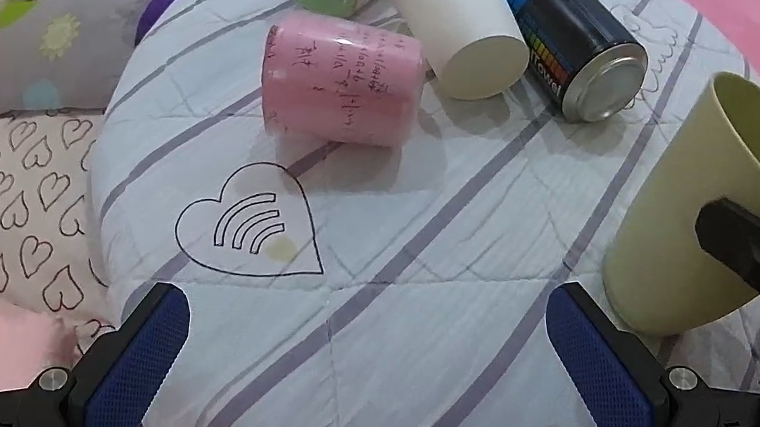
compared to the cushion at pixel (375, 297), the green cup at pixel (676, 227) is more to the right in this shot.
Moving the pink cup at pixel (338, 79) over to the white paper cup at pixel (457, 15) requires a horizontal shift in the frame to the right.
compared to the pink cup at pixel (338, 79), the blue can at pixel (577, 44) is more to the right in this shot.
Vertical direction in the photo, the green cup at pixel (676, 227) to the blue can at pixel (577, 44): up.
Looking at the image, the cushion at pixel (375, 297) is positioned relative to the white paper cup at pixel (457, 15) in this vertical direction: down.
